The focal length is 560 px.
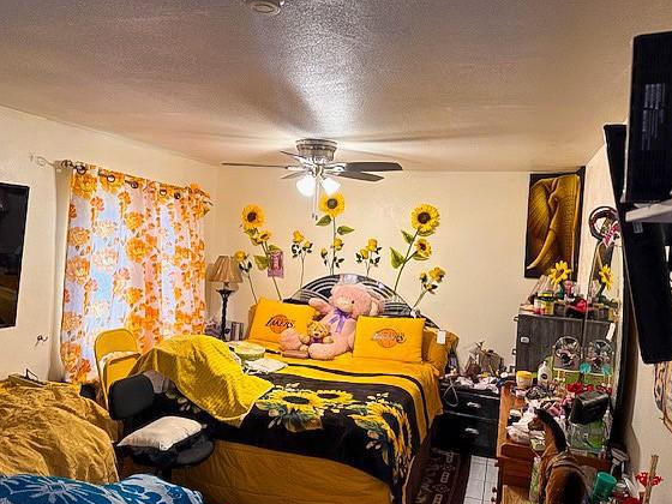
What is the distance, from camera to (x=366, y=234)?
5062mm

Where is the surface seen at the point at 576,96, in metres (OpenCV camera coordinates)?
(0.98, -0.64, 2.32)

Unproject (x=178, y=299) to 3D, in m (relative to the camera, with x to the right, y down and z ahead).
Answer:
(-1.35, 0.41, 4.72)

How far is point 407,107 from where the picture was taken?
2616mm

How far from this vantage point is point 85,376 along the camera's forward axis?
375 centimetres

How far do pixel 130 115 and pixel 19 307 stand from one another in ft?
4.55

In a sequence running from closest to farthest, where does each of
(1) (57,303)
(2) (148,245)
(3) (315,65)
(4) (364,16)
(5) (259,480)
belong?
(4) (364,16) < (3) (315,65) < (5) (259,480) < (1) (57,303) < (2) (148,245)

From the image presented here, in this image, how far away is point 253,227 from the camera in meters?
5.40

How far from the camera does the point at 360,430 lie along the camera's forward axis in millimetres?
2894

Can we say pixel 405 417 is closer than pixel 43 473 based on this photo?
No

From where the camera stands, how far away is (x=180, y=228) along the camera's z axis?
4.75 m

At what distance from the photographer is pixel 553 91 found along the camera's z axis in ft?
7.45

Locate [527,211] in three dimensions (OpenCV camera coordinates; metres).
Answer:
(1.58, -0.33, 4.65)

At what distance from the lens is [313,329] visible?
4.75 metres

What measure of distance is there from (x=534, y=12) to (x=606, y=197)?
192cm

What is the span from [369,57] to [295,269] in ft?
11.4

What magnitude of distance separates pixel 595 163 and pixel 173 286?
11.0ft

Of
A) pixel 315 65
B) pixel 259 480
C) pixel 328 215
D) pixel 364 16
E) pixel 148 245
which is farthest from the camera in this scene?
pixel 328 215

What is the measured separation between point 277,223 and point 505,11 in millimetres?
3951

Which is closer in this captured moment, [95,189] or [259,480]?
[259,480]

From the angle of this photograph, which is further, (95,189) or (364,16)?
(95,189)

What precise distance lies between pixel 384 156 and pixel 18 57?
2511 millimetres

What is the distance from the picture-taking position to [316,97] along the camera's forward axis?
99.2 inches
